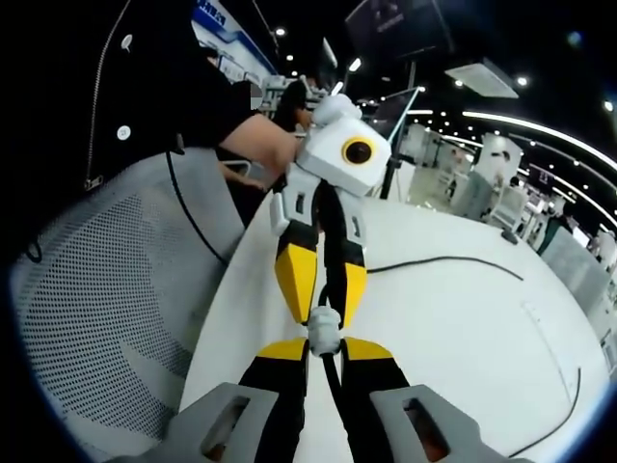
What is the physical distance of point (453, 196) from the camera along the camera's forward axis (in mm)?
3477

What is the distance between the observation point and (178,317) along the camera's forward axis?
0.565 ft

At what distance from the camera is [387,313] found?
23.2 centimetres

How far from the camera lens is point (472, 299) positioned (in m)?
0.264

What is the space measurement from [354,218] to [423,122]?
20.730ft

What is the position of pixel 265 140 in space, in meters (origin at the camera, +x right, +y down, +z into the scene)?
(-0.073, -0.145, 0.268)

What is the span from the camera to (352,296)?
13.8 cm

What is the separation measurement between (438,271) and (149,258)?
432mm

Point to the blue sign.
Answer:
(217, 23)

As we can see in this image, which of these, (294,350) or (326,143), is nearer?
(294,350)

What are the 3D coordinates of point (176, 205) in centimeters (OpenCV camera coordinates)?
(-17.3, -4.2, 21.0)

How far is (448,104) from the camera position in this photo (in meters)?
3.499

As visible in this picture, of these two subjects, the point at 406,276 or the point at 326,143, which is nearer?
the point at 326,143

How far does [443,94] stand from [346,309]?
5557 mm

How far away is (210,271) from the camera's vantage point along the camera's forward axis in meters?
0.250

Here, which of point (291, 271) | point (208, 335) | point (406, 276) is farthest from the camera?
point (406, 276)

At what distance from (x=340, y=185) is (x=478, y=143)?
6.288 meters

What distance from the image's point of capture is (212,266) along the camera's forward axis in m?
0.256
